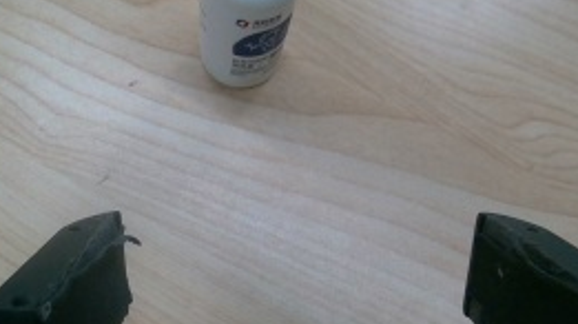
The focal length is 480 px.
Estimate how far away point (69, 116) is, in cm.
17.3
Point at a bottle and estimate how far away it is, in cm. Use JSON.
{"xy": [249, 16], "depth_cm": 14.2}
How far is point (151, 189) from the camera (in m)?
0.170
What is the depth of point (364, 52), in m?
0.193
